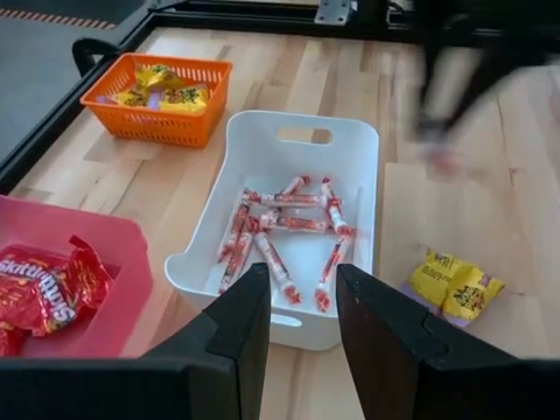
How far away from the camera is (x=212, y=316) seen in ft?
0.23

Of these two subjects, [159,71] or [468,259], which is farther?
[159,71]

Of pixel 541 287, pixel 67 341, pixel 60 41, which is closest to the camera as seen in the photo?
pixel 67 341

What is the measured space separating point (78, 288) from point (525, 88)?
0.59 meters

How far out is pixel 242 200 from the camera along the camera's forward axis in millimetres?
378

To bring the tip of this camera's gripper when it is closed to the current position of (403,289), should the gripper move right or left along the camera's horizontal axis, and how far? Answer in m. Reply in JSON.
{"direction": "right", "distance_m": 0.097}

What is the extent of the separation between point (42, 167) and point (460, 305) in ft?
1.51

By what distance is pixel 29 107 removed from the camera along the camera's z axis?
6.424 feet

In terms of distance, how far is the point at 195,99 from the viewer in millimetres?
450

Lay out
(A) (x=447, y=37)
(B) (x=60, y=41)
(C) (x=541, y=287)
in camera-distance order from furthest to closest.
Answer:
(B) (x=60, y=41), (C) (x=541, y=287), (A) (x=447, y=37)

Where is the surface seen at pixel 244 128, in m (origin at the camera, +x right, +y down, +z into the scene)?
(-0.034, -0.078, 0.362)

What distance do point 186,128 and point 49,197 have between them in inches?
6.56

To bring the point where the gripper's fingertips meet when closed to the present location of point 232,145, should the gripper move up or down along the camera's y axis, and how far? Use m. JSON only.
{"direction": "up", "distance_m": 0.082}

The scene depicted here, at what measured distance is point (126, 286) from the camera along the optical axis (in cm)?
27.9

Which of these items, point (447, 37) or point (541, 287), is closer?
point (447, 37)

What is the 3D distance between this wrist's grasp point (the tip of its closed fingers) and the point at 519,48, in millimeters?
181

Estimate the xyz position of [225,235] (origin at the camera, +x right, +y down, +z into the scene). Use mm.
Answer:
(-52, 24, 357)

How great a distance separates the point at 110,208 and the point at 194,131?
12.4 centimetres

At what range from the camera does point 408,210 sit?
38.3 cm

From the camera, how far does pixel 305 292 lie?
321 mm

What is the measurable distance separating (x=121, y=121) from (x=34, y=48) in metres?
2.54

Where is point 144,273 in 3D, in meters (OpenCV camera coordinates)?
(-0.112, 0.052, 0.308)

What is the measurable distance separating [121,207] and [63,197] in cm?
7.1

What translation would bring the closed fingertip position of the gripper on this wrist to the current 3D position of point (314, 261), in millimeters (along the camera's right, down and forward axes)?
(24, 27, 231)

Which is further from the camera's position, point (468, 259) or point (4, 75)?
point (4, 75)

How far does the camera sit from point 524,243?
355 millimetres

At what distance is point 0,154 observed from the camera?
5.673 feet
